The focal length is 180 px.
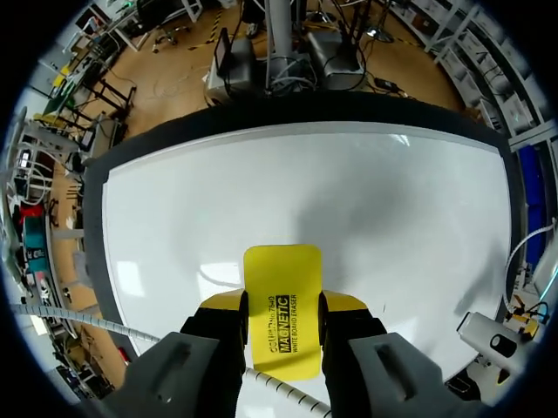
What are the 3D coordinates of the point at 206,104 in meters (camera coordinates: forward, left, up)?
(1.025, 0.531, 0.742)

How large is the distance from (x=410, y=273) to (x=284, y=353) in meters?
0.189

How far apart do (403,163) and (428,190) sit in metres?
0.054

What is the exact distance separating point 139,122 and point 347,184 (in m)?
1.740

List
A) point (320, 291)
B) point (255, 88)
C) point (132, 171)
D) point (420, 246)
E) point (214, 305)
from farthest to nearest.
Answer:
point (255, 88) > point (132, 171) > point (420, 246) > point (320, 291) > point (214, 305)

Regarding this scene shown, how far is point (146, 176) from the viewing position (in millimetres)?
213

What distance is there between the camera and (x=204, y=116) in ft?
0.710

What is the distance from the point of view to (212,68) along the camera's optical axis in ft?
2.315

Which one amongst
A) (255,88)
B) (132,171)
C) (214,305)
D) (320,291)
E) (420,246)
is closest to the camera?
(214,305)

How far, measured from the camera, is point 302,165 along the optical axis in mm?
201

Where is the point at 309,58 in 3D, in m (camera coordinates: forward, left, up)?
(0.779, -0.153, 0.893)

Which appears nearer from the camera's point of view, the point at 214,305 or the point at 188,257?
the point at 214,305

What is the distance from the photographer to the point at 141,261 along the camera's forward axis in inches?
8.16

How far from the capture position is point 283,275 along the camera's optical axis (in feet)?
0.332

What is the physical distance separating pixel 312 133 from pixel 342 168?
5.4 cm

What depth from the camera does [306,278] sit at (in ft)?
0.332

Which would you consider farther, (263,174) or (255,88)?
(255,88)

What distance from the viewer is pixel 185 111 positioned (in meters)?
1.039

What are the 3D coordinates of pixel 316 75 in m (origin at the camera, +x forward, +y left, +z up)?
(0.789, -0.178, 0.753)

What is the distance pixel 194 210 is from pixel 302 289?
0.166m

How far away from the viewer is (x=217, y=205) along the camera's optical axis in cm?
20.4

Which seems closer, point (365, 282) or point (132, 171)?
point (365, 282)

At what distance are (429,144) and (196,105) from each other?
1350mm
